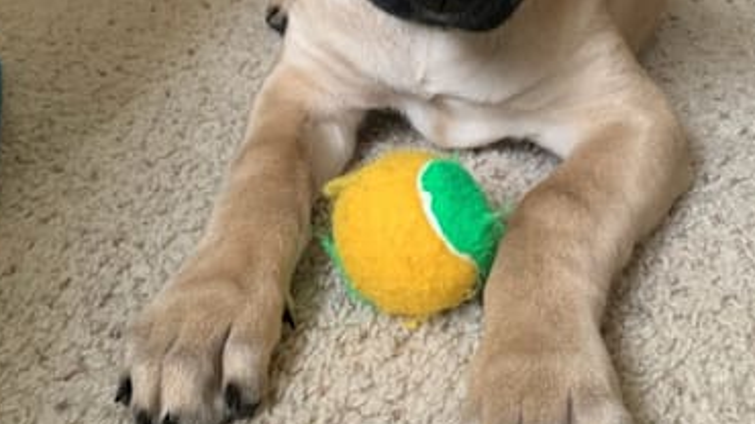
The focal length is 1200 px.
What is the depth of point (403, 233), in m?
0.44
